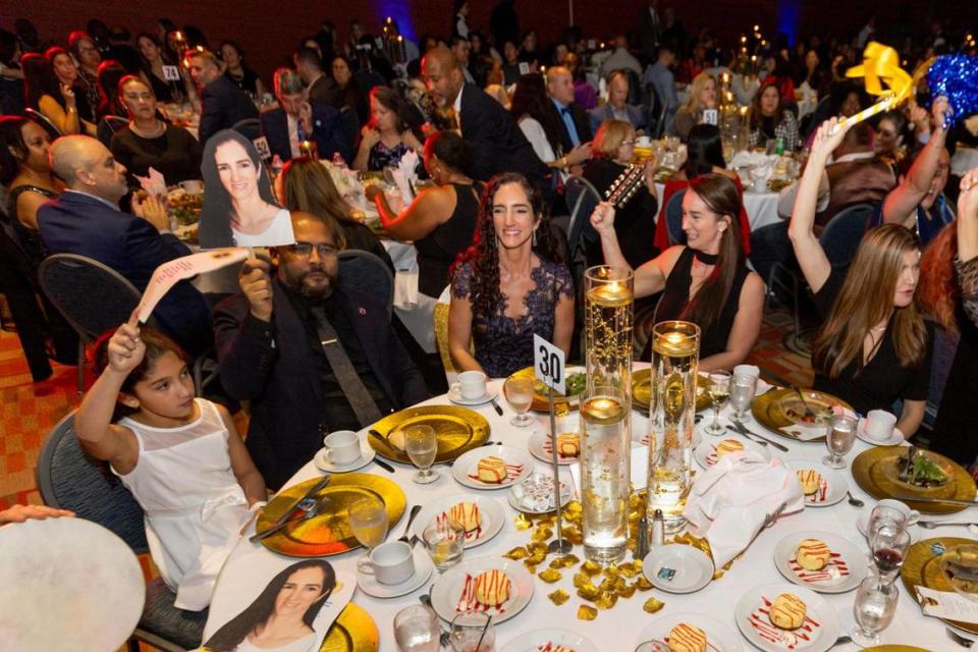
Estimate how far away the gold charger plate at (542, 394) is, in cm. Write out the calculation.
Edges: (506, 378), (585, 375)
Physical size ≈ 26.4 cm
Size in the image = sqrt((585 - 506)^2 + (378 - 375)^2) = 79 px
Focal length ≈ 660 px
Depth = focal length * physical size / size in the image = 660 * 26.4 / 79 = 220.6 cm
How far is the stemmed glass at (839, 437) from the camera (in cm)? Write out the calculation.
Edges: (843, 412), (838, 468)
Physical size ≈ 15.5 cm
Size in the image = sqrt((843 - 838)^2 + (468 - 412)^2) = 56 px
Depth = focal length * physical size / size in the image = 660 * 15.5 / 56 = 182.7 cm
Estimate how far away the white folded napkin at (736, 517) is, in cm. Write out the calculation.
Edges: (694, 534), (787, 463)
Physical size ≈ 27.7 cm
Size in the image = sqrt((787 - 694)^2 + (534 - 463)^2) = 117 px
Depth = focal length * physical size / size in the image = 660 * 27.7 / 117 = 156.3 cm
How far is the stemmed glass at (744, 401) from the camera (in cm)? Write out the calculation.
Edges: (745, 375), (737, 421)
Physical size ≈ 14.7 cm
Size in the image = sqrt((745 - 737)^2 + (421 - 375)^2) = 47 px
Depth = focal length * physical size / size in the image = 660 * 14.7 / 47 = 206.4 cm
